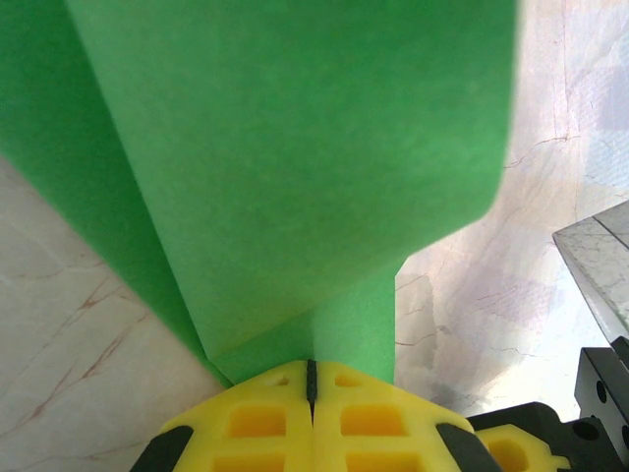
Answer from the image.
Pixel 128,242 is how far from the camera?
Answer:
Pixel 128,242 appears at a camera distance of 6.2 cm.
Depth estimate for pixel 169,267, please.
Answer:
From the lens, pixel 169,267 is about 6.7 cm away.
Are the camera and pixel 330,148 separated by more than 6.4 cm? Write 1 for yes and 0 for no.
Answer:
1
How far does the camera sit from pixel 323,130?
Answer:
The depth of pixel 323,130 is 7.8 cm.
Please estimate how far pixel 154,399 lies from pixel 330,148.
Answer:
Going straight from pixel 154,399 to pixel 330,148 covers 6.0 cm.
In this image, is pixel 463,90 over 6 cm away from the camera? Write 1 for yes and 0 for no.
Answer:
1
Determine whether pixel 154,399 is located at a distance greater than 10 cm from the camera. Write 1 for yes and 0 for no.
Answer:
0
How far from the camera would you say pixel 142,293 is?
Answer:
The z-distance from the camera to pixel 142,293 is 6.5 cm.
